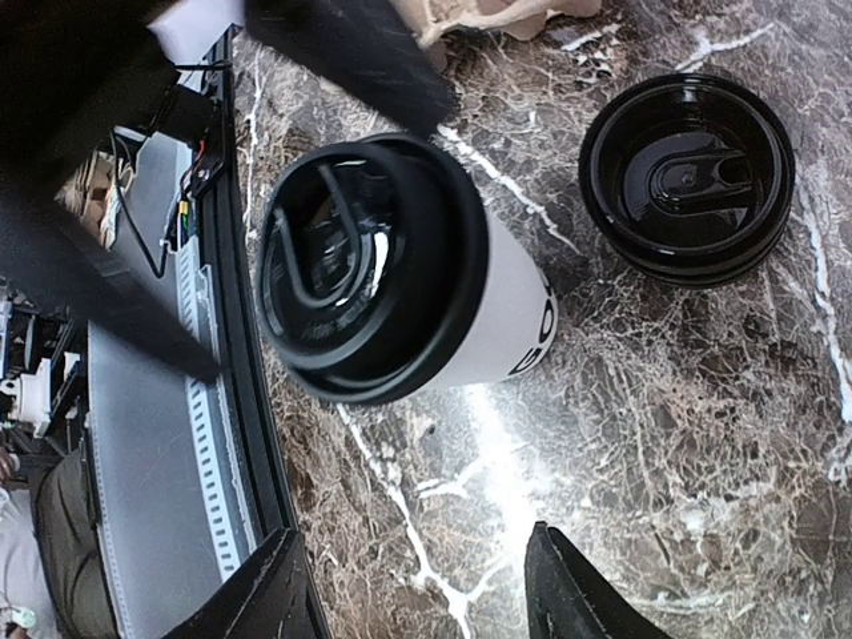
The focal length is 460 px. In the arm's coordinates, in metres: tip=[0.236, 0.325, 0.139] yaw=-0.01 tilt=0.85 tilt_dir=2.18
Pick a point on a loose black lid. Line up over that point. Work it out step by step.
Loose black lid: at (686, 173)
Going straight down, the gripper lands at: (567, 478)
Error right in the picture: about 0.071 m
Error up in the picture: about 0.123 m
Picture right, in the arm's axes = (cos(yaw), sin(yaw)) = (cos(-0.01), sin(-0.01)) = (1.000, -0.010)
Picture up, in the arm's axes = (-sin(yaw), cos(yaw)) = (0.010, 1.000)
Move = error right * picture right + error up * picture up = 0.071 * (1.000, -0.010) + 0.123 * (0.010, 1.000) = (0.072, 0.122) m
Goal = tip + move = (0.236, 0.325) + (0.072, 0.122) = (0.308, 0.447) m
Length of the move = sqrt(0.072^2 + 0.122^2) = 0.142 m
Lined up to begin with (within 0.02 m)? 0.142 >= 0.02, so no
